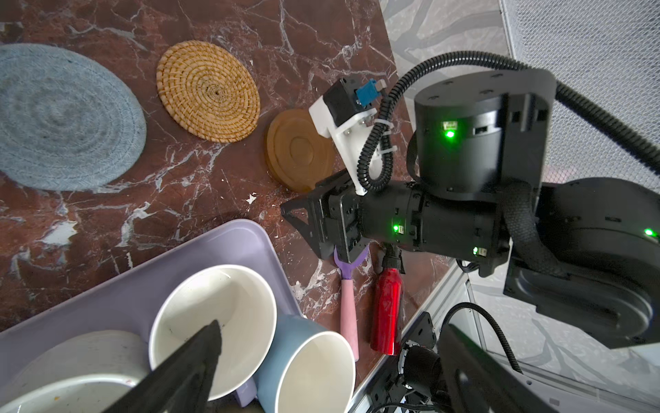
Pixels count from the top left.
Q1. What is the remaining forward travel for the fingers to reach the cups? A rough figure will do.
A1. ~8 centimeters.

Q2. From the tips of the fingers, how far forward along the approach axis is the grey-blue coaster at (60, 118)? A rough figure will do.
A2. ~14 centimeters.

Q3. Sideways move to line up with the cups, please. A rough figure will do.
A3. Left: 1 centimeter.

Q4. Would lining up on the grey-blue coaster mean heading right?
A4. No.

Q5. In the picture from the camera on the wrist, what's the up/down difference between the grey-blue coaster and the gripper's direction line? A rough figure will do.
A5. Up: 6 centimeters.

